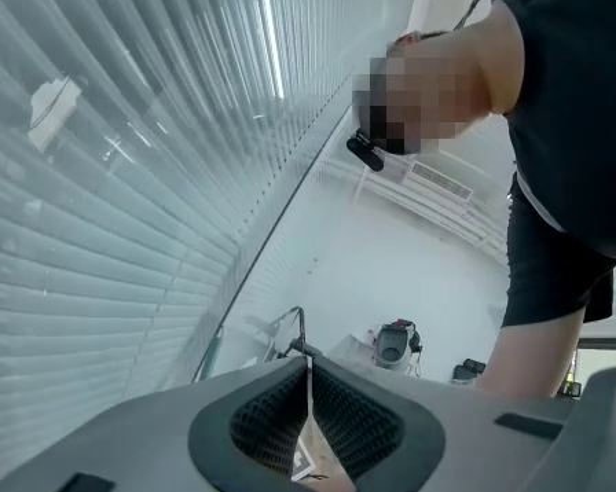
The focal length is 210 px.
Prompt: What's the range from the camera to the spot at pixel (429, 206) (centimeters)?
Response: About 256.4 centimeters.

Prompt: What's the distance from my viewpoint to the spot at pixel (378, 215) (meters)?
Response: Maybe 2.976 meters.

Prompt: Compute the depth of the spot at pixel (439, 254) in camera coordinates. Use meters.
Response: 2.805 meters from the camera.

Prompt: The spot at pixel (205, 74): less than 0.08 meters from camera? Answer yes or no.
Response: no

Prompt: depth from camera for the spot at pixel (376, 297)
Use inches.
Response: It's roughly 104.3 inches from the lens.

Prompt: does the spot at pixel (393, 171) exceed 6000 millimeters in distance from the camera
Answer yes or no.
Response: no

